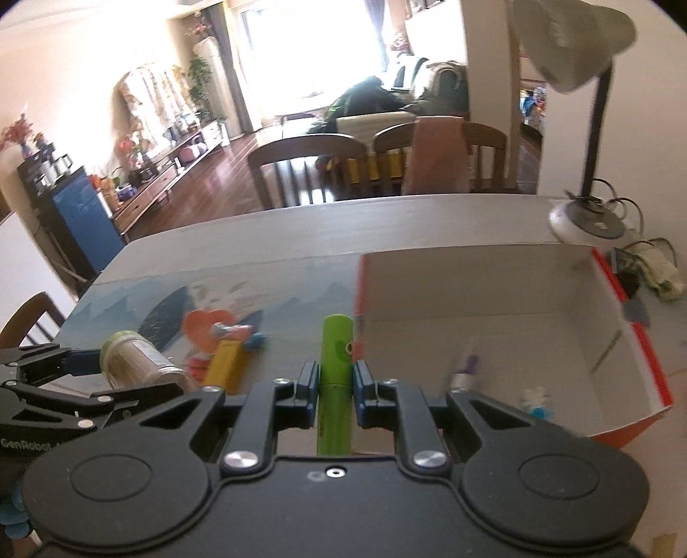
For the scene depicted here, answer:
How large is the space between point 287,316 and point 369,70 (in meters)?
4.54

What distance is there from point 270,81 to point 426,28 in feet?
8.56

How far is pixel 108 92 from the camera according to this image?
2140 mm

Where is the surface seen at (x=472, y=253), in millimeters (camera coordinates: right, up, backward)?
(142, 43, -314)

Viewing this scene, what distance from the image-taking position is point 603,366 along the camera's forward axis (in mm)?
250

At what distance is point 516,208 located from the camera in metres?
0.53

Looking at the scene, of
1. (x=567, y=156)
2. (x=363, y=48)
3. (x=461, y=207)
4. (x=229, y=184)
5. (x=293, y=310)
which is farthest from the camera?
(x=363, y=48)

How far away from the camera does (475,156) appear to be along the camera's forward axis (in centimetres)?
93.6

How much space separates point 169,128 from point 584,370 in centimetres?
413.6

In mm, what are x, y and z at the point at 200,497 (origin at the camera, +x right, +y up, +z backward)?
(-23, -35, -44)

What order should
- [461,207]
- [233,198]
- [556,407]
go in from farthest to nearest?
[233,198] > [461,207] > [556,407]

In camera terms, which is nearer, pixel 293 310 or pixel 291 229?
pixel 293 310

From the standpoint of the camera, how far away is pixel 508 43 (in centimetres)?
126.1

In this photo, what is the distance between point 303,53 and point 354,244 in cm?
450.0

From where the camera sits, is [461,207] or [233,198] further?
[233,198]

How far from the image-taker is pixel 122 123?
7.965ft

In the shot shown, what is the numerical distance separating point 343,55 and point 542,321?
463.9cm

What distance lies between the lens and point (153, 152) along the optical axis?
2819mm

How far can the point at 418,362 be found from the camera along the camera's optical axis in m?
0.35

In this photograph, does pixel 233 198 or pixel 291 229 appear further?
pixel 233 198

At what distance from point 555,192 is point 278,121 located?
301.9 centimetres

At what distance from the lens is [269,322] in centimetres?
43.9

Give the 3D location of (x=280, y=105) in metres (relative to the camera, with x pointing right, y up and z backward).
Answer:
(-0.825, 2.769, -4.102)
